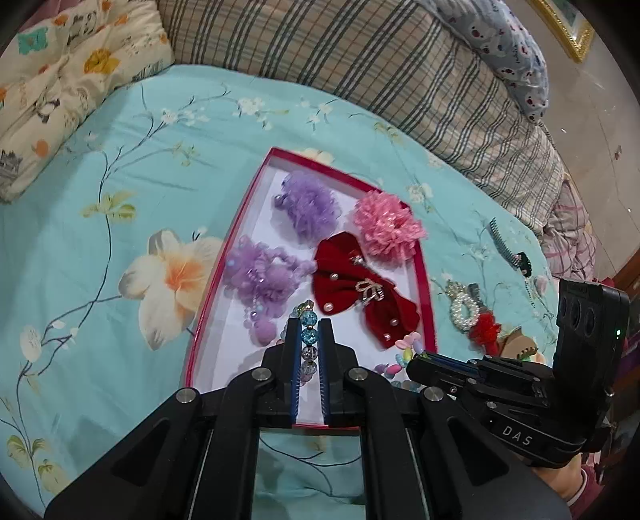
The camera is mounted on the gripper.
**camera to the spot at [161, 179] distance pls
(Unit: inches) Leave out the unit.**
8.9

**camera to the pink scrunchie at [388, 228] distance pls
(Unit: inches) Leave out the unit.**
10.6

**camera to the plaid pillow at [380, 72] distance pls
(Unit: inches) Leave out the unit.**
14.1

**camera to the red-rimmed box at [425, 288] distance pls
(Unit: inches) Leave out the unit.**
10.0

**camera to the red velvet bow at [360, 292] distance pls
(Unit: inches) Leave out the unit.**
9.1

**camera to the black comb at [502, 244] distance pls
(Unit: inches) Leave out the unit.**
16.7

